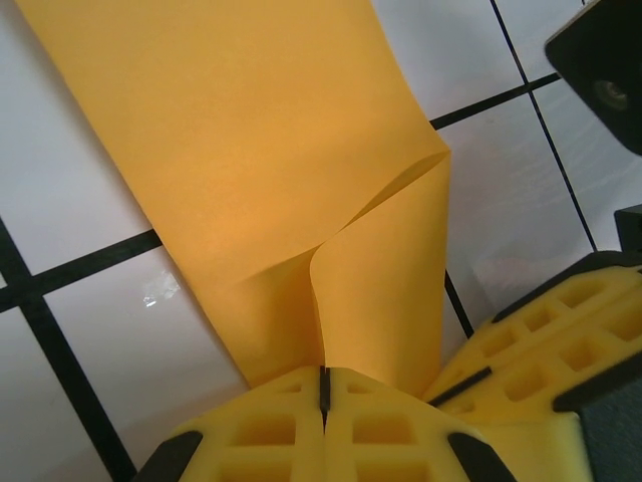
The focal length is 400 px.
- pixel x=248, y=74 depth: 0.10 m
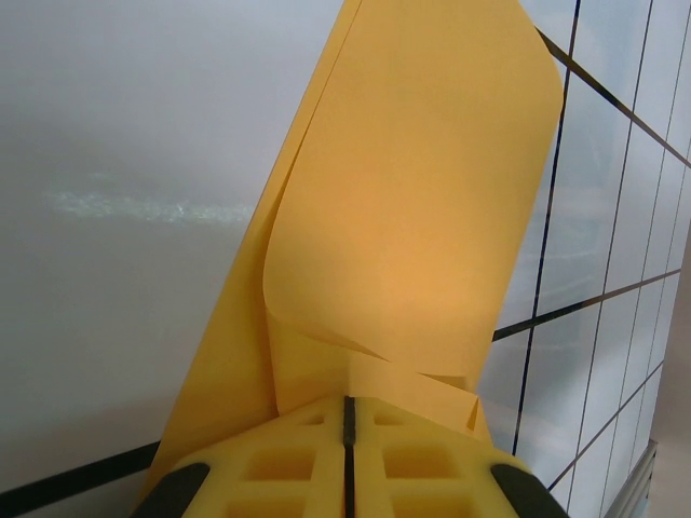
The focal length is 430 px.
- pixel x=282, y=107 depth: 0.07 m
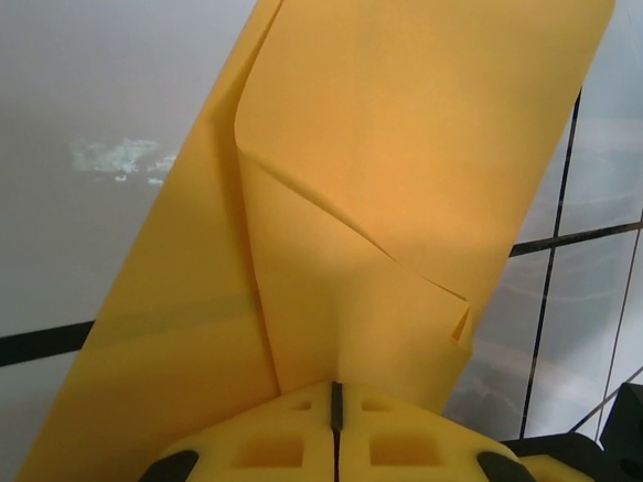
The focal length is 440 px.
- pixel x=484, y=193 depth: 0.12 m
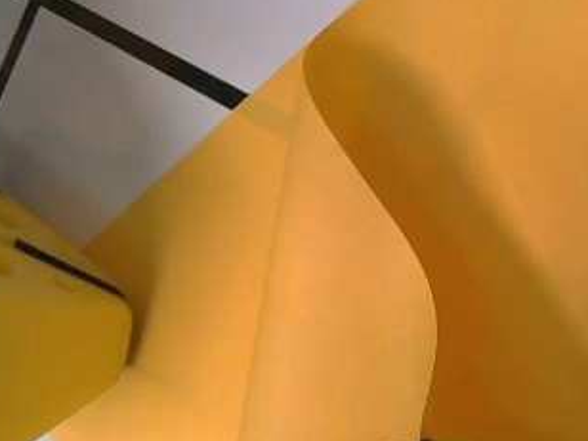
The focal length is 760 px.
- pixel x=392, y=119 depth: 0.12 m
